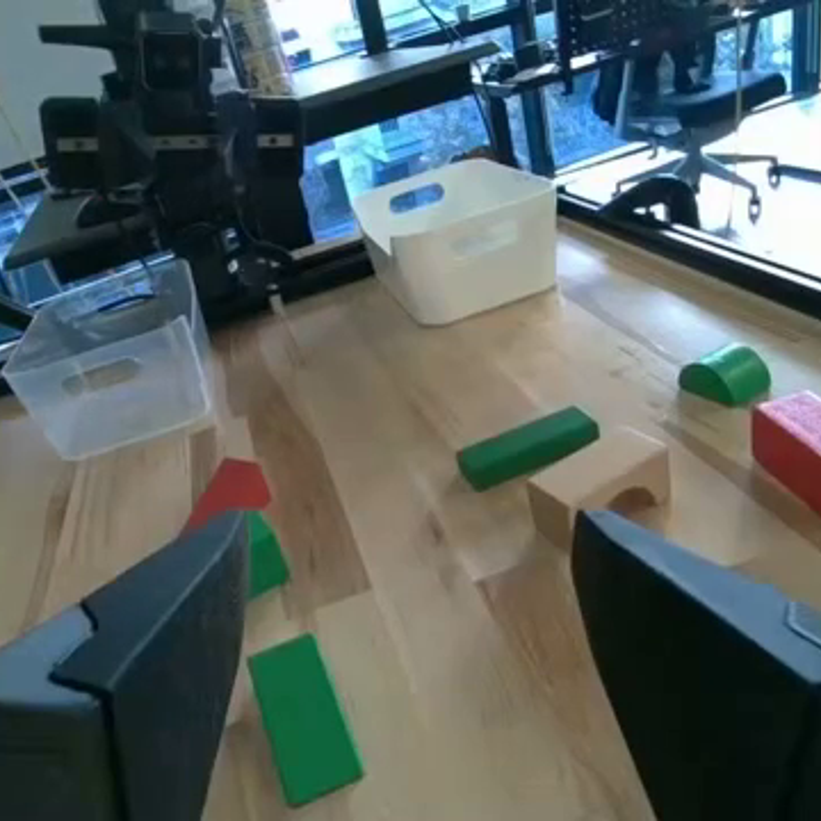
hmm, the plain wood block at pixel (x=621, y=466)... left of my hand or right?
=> right
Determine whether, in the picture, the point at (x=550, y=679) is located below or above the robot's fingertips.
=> Below.
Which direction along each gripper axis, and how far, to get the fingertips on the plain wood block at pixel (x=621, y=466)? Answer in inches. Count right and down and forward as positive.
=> [+4.5, +3.4, +8.4]
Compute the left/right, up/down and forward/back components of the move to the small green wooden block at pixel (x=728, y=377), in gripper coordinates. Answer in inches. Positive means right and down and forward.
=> [+7.8, +2.7, +11.5]
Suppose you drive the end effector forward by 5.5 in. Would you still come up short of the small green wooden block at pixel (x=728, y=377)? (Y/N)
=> Y.
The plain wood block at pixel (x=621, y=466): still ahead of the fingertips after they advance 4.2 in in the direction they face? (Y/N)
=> Y.
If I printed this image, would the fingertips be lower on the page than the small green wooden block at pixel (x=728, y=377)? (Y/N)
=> Y.
